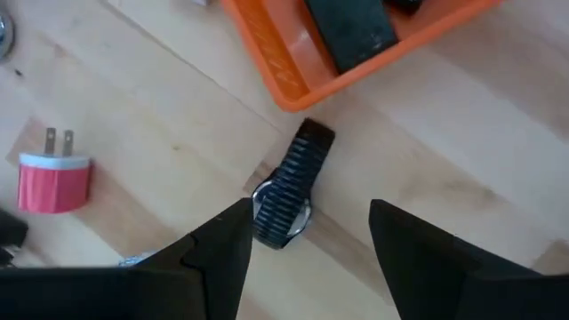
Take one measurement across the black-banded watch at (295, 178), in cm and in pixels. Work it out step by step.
Real span ~ 7.2 cm
Opposite edges: (261, 242), (324, 126)
Apparent span = sqrt((324 - 261)**2 + (242 - 126)**2) = 132 px
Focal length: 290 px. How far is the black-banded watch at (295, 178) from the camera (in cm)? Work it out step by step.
Distance from the camera = focal length * real span / apparent span = 290 * 7.2 / 132 = 15.8 cm
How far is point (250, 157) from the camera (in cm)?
18.0
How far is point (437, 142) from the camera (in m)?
0.160
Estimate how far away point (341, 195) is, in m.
0.171
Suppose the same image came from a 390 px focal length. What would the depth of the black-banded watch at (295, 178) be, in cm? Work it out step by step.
Distance from the camera = focal length * real span / apparent span = 390 * 7.2 / 132 = 21.3 cm
